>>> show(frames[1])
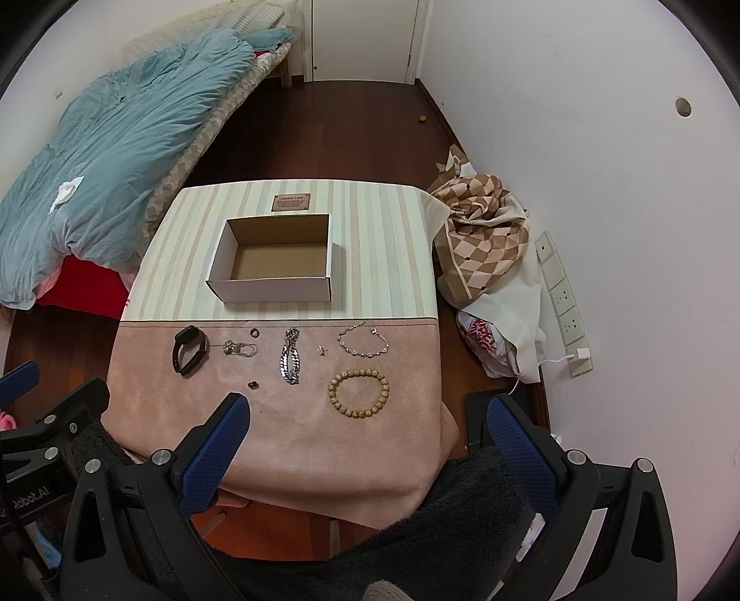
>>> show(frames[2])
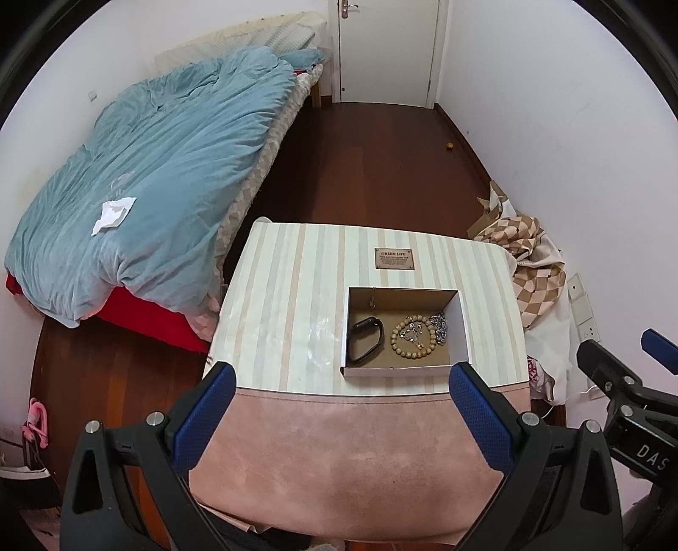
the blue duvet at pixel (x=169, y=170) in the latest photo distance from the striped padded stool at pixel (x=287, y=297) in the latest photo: 38.8 centimeters
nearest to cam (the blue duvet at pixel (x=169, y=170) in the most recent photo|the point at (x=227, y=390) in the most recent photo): the point at (x=227, y=390) in the most recent photo
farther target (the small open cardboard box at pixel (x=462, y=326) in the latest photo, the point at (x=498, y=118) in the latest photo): the point at (x=498, y=118) in the latest photo
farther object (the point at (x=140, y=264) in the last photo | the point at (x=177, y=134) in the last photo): the point at (x=177, y=134) in the last photo
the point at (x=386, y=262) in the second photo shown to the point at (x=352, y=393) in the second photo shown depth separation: 11.8 centimeters
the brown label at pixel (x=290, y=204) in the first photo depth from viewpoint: 51.9 centimeters
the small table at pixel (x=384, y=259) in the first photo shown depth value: 47.7 centimeters
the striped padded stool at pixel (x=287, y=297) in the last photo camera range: 45.4 centimeters
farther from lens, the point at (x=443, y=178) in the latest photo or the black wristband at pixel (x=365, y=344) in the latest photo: the point at (x=443, y=178) in the latest photo
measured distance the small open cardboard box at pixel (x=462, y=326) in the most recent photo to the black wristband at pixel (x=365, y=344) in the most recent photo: 15.4 centimeters
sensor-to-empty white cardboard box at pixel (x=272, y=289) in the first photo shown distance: 38.9 centimeters
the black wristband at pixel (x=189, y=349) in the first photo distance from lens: 38.4 centimeters
